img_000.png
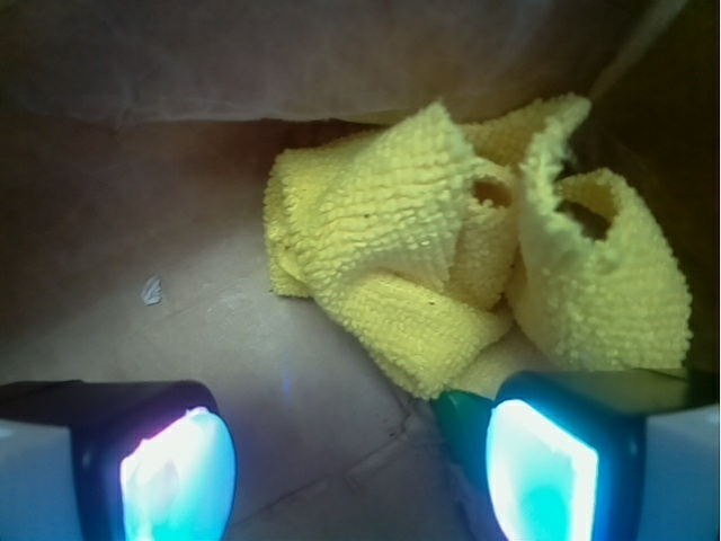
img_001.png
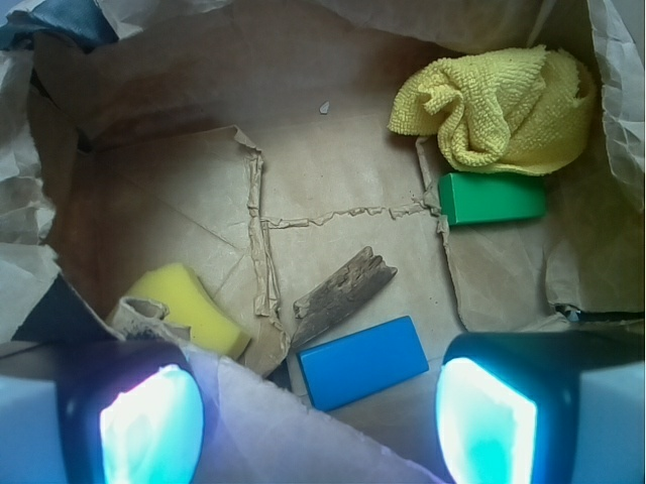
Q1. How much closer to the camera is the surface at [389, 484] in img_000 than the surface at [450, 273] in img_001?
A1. 0.087m

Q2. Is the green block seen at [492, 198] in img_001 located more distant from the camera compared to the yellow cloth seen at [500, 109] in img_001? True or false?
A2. true

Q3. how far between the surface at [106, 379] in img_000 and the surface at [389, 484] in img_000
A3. 0.086m

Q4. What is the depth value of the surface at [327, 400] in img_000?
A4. 0.109m

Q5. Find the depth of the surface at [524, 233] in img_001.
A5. 0.203m

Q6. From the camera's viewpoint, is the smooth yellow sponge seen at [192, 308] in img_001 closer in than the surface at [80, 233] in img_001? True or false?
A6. true

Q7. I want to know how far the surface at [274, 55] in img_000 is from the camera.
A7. 0.062m

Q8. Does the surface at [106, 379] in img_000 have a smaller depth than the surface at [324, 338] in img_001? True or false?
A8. true

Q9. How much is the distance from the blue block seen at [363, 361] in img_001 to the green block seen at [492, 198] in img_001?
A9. 0.117m

